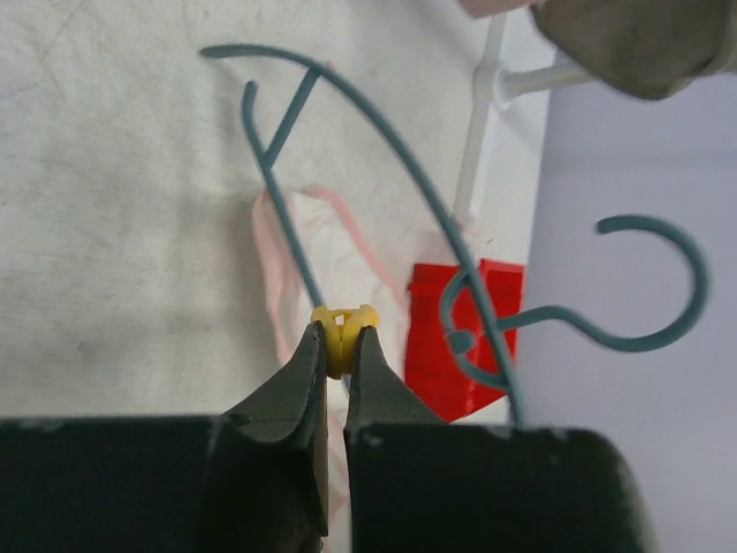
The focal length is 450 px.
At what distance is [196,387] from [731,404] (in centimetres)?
71.6

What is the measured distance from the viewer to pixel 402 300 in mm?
447

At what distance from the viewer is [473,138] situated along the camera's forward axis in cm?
52.3

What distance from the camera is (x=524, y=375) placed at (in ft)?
2.604

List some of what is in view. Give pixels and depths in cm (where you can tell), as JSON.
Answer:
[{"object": "hanger", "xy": [295, 247]}, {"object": "yellow clip", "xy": [343, 330], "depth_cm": 13.6}]

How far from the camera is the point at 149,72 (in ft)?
0.757

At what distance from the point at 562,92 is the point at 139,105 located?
795mm

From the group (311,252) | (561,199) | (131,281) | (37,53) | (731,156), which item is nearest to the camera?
(37,53)

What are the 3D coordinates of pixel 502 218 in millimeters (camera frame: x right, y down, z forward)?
(193, -90, 640)

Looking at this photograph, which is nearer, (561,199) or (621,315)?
(621,315)

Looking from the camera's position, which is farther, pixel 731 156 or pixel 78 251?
pixel 731 156

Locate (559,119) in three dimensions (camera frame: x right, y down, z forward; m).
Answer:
(0.349, -0.293, 0.812)

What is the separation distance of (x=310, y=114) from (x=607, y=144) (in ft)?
2.087

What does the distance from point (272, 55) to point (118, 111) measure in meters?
0.108

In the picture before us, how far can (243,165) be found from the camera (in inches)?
11.13

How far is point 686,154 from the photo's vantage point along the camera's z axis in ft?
2.267

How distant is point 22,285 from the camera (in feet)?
0.643

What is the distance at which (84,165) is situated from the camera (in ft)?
0.692
